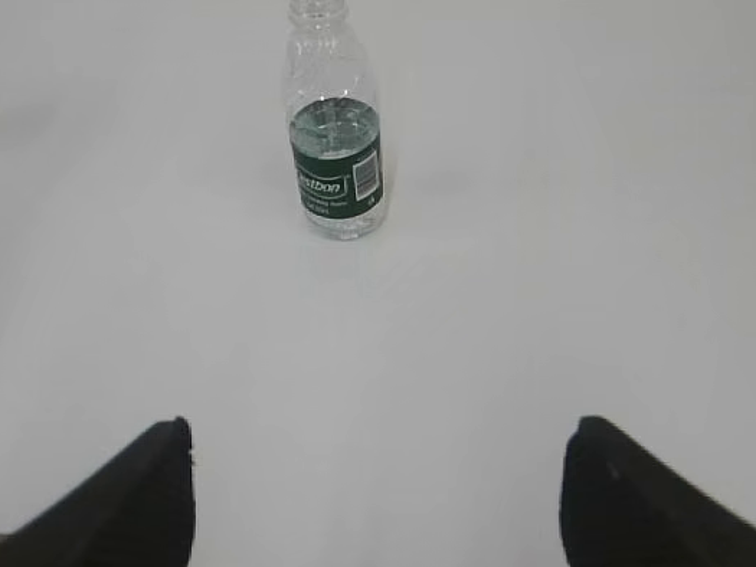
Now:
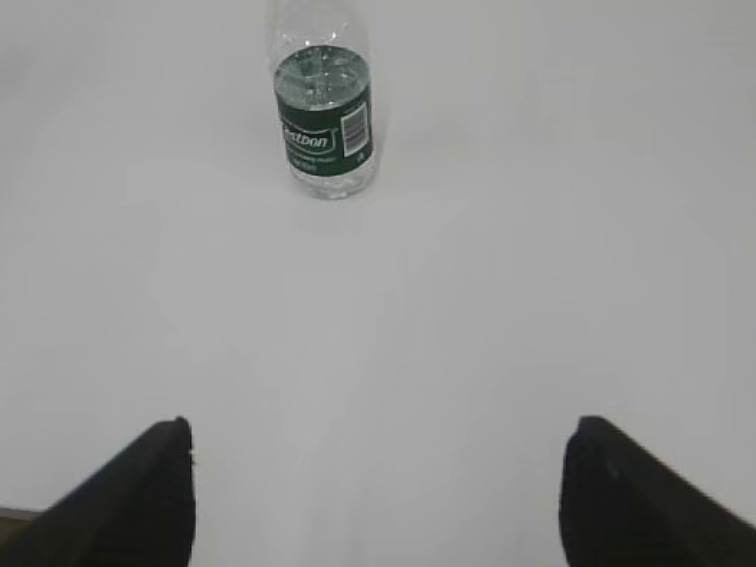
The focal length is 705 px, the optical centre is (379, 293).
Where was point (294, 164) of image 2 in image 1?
[308, 208]
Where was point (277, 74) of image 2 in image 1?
[292, 125]
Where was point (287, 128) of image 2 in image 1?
[301, 175]
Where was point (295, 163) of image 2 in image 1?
[309, 206]
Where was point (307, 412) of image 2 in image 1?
[318, 445]
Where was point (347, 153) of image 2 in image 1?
[359, 197]
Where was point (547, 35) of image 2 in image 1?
[550, 84]
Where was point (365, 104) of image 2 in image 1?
[375, 152]
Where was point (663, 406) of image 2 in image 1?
[662, 442]
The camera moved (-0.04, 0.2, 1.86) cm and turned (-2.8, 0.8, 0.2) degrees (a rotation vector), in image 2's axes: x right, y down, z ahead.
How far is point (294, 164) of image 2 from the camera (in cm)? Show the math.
In image 1: (308, 208)
Lens distortion: small
Without the rotation = (308, 208) rotated by (2.8, -0.8, -0.2) degrees = (297, 173)
Parallax in y = 173 - 164 = 9 px, too small to triangulate
Estimated depth ≈ 45.7 cm
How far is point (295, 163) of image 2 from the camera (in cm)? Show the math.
In image 1: (309, 206)
Lens distortion: small
Without the rotation = (309, 206) rotated by (2.8, -0.8, -0.2) degrees = (298, 171)
Parallax in y = 171 - 163 = 8 px, too small to triangulate
Estimated depth ≈ 45.4 cm
